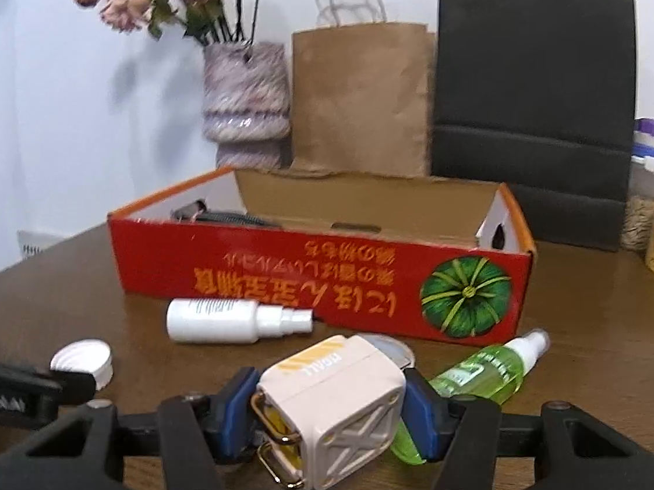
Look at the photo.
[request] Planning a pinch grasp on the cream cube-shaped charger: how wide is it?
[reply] 5.1 cm.
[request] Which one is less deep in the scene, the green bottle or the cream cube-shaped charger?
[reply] The cream cube-shaped charger.
